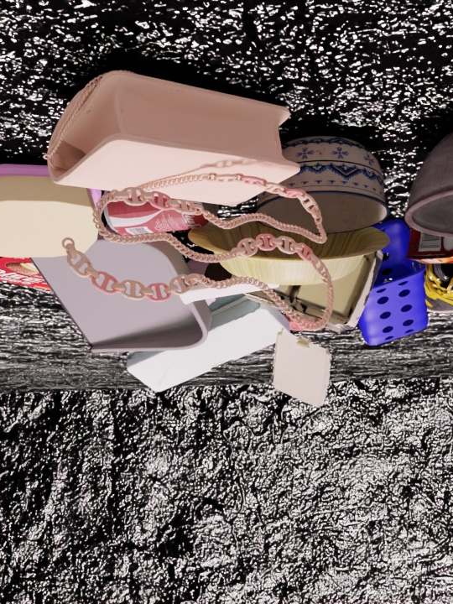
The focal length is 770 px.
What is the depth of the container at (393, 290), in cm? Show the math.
Edges: (387, 220), (394, 339)
Physical size ≈ 13.7 cm
Apparent size = √((394 - 387)² + (339 - 220)²) = 119 px
Distance = focal length × physical size / apparent size = 770 × 13.7 / 119 = 88.6 cm
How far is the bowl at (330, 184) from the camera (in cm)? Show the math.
Edges: (258, 201), (386, 201)
Physical size ≈ 10.9 cm
Apparent size = 386 - 258 = 128 px
Distance = focal length × physical size / apparent size = 770 × 10.9 / 128 = 65.6 cm
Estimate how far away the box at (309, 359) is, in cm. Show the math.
Edges: (371, 253), (306, 403)
Physical size ≈ 17.4 cm
Apparent size = √((371 - 306)² + (403 - 253)²) = 163 px
Distance = focal length × physical size / apparent size = 770 × 17.4 / 163 = 82.2 cm
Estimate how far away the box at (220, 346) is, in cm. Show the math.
Edges: (127, 371), (275, 308)
Physical size ≈ 19.1 cm
Apparent size = √((275 - 127)² + (371 - 308)²) = 161 px
Distance = focal length × physical size / apparent size = 770 × 19.1 / 161 = 91.3 cm
